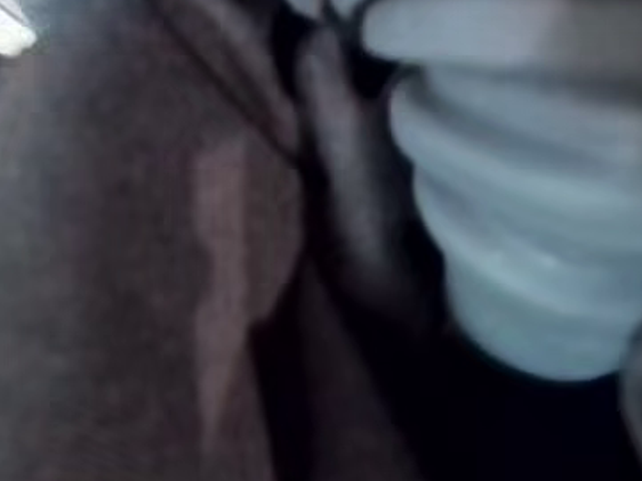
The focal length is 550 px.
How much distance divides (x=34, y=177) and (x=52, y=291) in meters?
0.019

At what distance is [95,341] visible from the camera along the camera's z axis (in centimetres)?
7.6

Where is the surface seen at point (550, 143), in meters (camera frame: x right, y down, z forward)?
(0.029, -0.012, 0.075)

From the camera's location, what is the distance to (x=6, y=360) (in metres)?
0.069

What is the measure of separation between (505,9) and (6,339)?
76mm

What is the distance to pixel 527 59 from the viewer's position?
0.072 metres

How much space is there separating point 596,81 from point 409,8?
0.025 meters

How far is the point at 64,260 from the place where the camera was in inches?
3.11

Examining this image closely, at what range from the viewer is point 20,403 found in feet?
0.220

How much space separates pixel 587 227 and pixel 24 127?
0.083 m

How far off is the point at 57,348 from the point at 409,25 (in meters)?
0.064

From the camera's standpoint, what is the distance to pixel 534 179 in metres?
0.077

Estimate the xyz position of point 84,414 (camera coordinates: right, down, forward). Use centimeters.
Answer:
(-3.1, 2.3, 7.0)

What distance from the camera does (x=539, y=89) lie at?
0.240ft

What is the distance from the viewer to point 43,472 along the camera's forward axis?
64mm

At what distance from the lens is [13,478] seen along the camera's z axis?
2.46 inches

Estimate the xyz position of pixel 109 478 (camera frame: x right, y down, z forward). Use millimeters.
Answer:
(-27, 31, 69)
